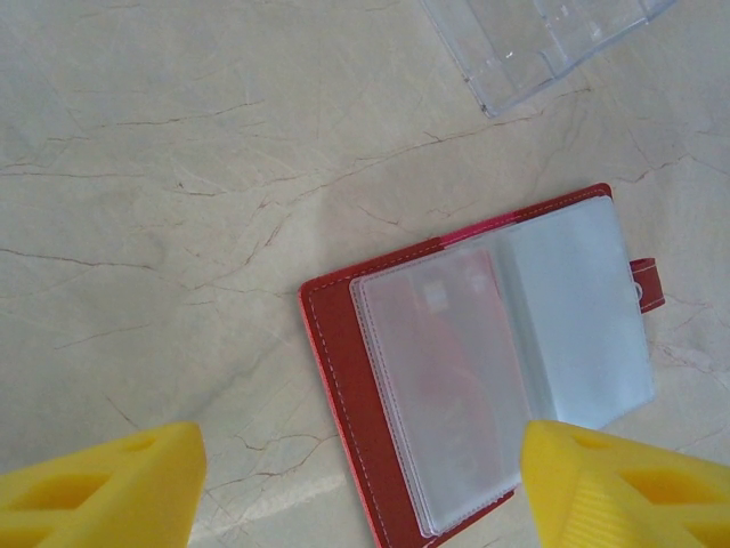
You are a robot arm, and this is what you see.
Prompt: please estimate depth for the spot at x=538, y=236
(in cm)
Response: 18.1 centimetres

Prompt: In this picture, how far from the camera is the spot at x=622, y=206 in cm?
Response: 22.2 centimetres

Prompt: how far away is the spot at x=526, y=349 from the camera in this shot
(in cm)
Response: 17.5 centimetres

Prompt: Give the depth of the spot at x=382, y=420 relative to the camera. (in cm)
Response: 15.1 centimetres

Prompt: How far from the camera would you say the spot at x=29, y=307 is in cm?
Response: 11.6 centimetres

